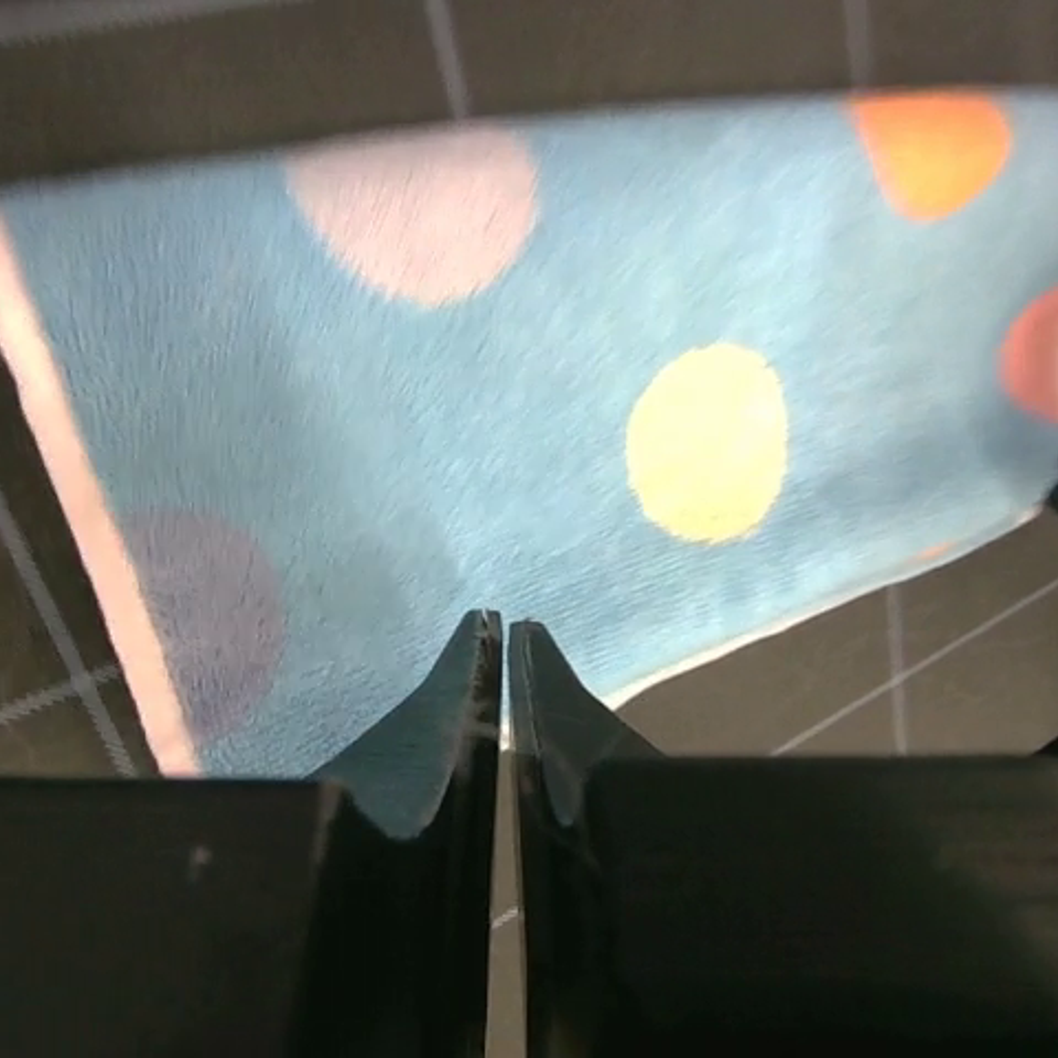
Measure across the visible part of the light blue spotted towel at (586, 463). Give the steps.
Real span ≈ 12.7 cm
Opposite edges: (537, 120), (621, 701)
Span in the image = √((621 - 537)² + (701 - 120)²) = 587 px
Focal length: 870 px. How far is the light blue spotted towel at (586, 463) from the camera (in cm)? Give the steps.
Depth = focal length × real span / span in the image = 870 × 12.7 / 587 = 18.8 cm
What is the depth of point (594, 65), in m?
0.180
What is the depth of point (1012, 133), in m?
0.204
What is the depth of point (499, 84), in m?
0.172
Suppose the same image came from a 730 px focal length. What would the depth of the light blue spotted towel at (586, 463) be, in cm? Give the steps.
Depth = focal length × real span / span in the image = 730 × 12.7 / 587 = 15.8 cm
